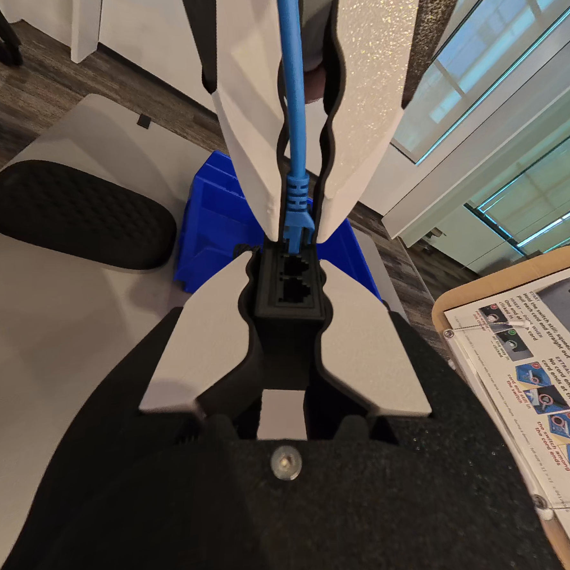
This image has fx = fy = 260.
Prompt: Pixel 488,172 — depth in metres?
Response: Maybe 2.86 m.

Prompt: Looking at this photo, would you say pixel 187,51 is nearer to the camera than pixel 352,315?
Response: no

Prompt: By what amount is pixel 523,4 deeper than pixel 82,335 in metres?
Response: It's 1.85 m deeper.

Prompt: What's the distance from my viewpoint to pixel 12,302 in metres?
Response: 0.24 m or so.

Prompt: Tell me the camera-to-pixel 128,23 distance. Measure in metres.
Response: Approximately 1.94 m.

